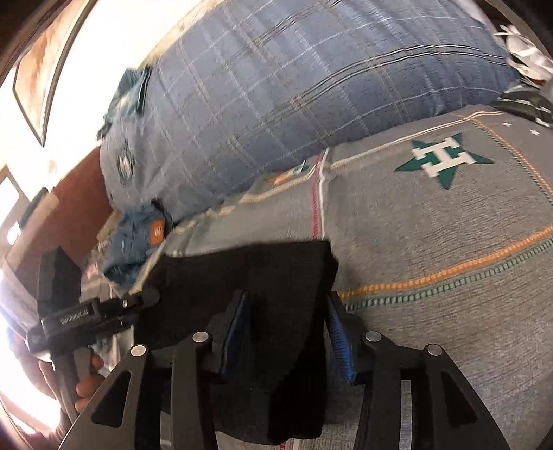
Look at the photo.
**I'd like the distance from the camera to point column 362, row 301. In inches, please. Return JSON.**
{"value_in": 5.5}

**Which object lies further away from the lens, point column 230, row 345 or point column 262, row 64? Return JSON.**
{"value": "point column 262, row 64"}

**How much is the distance from point column 362, row 301 to point column 314, row 164? In inches, please. Return JSON.**
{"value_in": 9.7}

